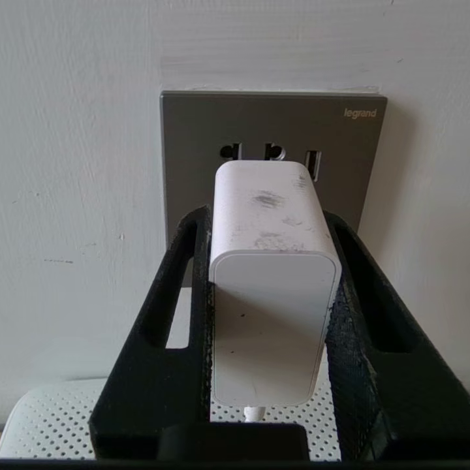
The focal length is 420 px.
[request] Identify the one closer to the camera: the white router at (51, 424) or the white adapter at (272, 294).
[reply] the white adapter
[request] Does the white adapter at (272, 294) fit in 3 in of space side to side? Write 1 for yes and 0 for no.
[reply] 1
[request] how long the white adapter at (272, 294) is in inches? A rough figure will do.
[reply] 3 in
